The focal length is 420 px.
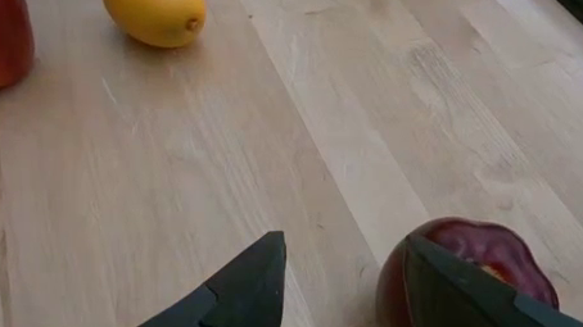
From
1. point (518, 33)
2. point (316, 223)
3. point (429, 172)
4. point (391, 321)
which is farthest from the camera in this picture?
point (518, 33)

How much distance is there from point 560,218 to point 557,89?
0.126 m

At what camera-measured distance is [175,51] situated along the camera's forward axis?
0.319 meters

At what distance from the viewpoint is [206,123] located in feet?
0.929

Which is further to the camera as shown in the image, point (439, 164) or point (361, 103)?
point (361, 103)

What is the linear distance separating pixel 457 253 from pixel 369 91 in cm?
17.5

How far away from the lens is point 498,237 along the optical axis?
168mm

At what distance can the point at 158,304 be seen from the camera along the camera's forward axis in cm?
21.5

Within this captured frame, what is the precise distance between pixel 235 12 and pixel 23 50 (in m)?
0.156

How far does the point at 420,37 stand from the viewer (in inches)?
13.85

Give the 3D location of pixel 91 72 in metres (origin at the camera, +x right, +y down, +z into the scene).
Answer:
(-0.140, -0.064, 0.300)

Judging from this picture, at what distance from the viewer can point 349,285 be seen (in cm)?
22.8

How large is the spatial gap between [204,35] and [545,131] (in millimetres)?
271

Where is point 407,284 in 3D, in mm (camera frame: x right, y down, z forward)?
(28, 29, 99)

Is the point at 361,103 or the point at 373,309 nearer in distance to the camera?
the point at 373,309

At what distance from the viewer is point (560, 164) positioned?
28.7cm

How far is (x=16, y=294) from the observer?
0.700 ft

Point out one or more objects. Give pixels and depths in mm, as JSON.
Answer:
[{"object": "dark red apple", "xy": [501, 246], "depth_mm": 165}]
